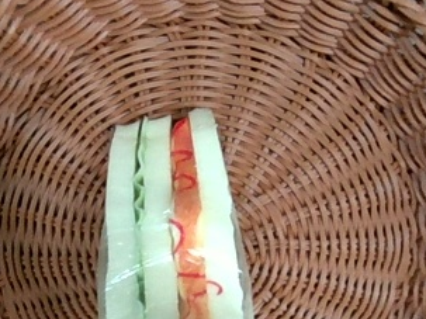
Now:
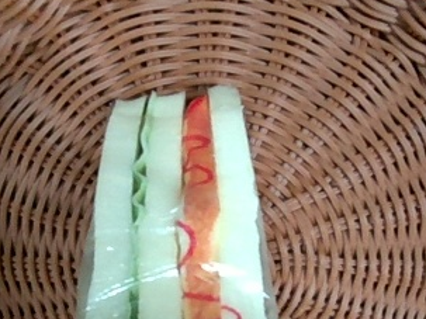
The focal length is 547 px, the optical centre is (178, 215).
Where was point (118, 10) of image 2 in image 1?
[113, 52]
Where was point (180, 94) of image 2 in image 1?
[167, 117]
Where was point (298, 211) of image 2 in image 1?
[269, 204]
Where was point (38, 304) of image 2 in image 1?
[63, 294]
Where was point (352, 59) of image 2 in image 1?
[304, 78]
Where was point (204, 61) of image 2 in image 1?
[184, 88]
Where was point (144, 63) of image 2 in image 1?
[136, 94]
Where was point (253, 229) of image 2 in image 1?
[229, 221]
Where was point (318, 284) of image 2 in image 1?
[290, 262]
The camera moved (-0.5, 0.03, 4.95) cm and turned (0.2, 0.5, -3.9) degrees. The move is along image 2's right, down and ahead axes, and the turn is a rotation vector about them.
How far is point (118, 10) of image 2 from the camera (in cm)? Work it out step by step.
In image 1: (113, 52)
Lens distortion: small
Without the rotation = (113, 52) rotated by (-0.2, -0.5, 3.9) degrees = (119, 50)
Parallax in y = 50 - 10 = 40 px
Pixels from centre = 50 - 215 = -165 px
Depth = (focal length × move down - pixels from centre × move ahead) / parallax = (547 × 0.03 - (-165) × 4.95) / 40 = (16.41 - (-816.75)) / 40 = 833.16 / 40 = 20.8 cm
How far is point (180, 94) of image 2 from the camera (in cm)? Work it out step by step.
In image 1: (167, 117)
Lens distortion: small
Without the rotation = (167, 117) rotated by (-0.2, -0.5, 3.9) degrees = (169, 118)
Parallax in y = 118 - 94 = 24 px
Pixels from centre = 118 - 215 = -97 px
Depth = (focal length × move down - pixels from centre × move ahead) / parallax = (547 × 0.03 - (-97) × 4.95) / 24 = (16.41 - (-480.15)) / 24 = 496.56 / 24 = 20.7 cm
